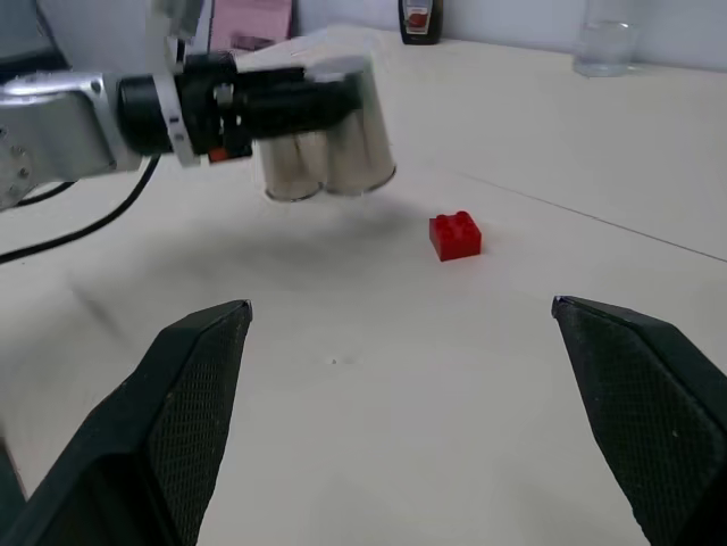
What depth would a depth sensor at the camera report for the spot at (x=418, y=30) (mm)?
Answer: 759 millimetres
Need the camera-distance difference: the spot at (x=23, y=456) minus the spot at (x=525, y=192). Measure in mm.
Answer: -138 millimetres
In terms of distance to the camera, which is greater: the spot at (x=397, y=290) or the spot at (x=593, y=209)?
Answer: the spot at (x=593, y=209)
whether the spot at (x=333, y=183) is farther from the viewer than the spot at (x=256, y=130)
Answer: yep
